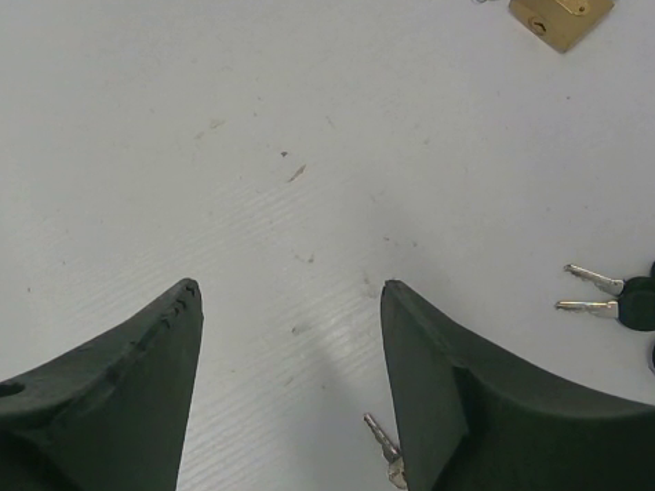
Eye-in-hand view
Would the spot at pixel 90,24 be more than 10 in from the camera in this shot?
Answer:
Yes
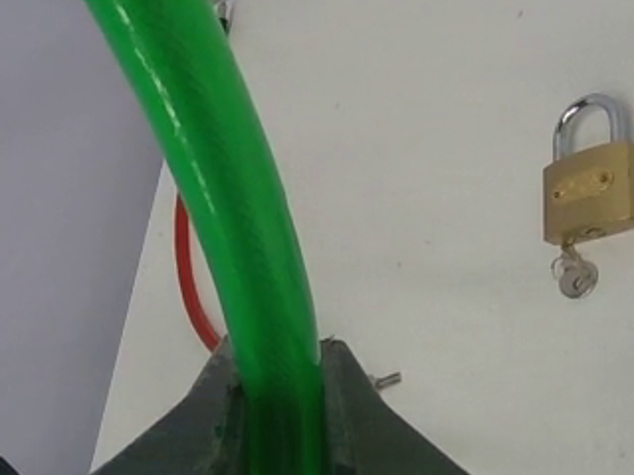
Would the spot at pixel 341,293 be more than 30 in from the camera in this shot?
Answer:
No
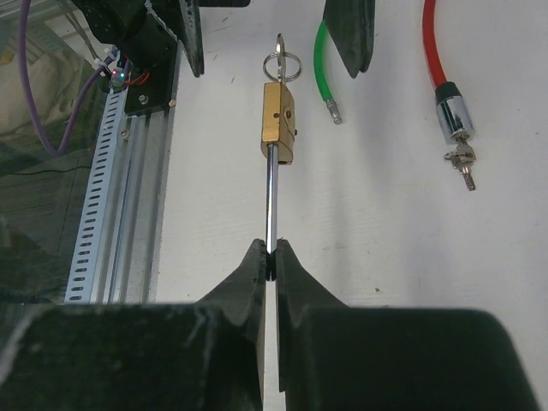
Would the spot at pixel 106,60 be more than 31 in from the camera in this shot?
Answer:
No
